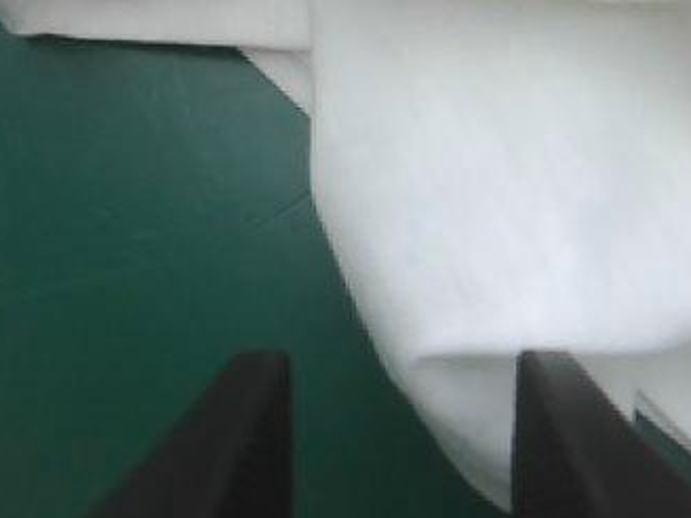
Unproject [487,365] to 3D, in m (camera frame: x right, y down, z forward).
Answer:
(0.021, 0.016, 0.156)

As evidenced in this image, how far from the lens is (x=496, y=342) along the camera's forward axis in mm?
153

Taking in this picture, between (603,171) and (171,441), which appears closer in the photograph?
(171,441)

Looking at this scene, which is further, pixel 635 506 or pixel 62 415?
pixel 62 415

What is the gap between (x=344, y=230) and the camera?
162 millimetres

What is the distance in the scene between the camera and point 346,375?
17.8 cm

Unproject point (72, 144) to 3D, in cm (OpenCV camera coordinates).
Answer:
(-4.8, -2.0, 18.5)

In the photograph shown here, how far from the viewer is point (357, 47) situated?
0.545 ft

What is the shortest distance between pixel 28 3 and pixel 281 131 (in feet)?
0.162

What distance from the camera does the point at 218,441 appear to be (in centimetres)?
9.6

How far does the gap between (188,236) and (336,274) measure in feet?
0.086

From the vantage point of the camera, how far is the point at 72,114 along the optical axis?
0.185 m

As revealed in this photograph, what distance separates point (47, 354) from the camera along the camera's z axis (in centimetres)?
18.3

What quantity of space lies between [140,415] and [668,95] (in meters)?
0.101

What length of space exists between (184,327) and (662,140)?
3.34 inches

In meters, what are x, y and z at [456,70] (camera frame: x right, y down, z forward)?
(0.018, -0.030, 0.163)

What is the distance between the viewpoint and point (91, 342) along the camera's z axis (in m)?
0.182

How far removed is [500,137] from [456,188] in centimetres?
1.1

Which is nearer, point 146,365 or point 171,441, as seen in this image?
point 171,441

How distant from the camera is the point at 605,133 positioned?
15.8 centimetres

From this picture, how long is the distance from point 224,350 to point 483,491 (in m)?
0.049
